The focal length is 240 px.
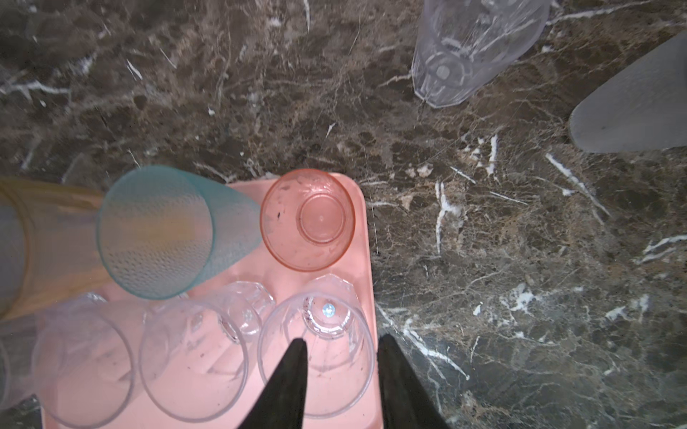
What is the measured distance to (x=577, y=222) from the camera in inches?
9.68

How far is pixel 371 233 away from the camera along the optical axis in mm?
259

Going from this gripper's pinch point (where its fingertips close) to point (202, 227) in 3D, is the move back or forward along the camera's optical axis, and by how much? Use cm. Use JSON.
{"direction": "forward", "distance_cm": 5.5}

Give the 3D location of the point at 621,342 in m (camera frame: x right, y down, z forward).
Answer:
(0.282, 0.123, 0.243)

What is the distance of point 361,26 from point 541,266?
0.30 meters

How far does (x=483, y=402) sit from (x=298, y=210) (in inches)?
10.64

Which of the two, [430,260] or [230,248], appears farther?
[430,260]

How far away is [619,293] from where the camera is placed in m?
0.24

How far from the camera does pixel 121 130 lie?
0.28m

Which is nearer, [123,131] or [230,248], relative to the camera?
[230,248]

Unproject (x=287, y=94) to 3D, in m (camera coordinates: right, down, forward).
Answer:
(-0.061, -0.122, 0.265)

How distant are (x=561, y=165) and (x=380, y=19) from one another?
238 millimetres

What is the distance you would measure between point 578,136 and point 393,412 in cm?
30.0

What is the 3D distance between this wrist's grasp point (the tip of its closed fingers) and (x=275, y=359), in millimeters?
133

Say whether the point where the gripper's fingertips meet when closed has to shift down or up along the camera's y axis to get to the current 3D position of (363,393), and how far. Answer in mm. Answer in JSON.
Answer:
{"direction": "down", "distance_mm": 69}

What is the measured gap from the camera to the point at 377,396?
0.834 feet

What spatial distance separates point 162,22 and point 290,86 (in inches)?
6.53

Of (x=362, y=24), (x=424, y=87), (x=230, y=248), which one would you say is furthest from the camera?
(x=362, y=24)

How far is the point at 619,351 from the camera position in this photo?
24.3 centimetres

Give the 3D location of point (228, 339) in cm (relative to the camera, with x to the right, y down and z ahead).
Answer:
(-12.6, 13.0, 26.4)

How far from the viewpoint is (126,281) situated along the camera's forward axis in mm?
153

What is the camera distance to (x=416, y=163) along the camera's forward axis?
256 mm

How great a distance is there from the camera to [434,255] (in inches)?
10.03

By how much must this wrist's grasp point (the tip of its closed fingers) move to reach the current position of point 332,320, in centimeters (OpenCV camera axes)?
(-1.0, 5.8, 16.3)

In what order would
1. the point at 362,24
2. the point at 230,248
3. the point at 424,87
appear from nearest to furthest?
1. the point at 230,248
2. the point at 424,87
3. the point at 362,24

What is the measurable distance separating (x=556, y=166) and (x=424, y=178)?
0.442ft

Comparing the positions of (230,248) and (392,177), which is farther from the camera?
(392,177)
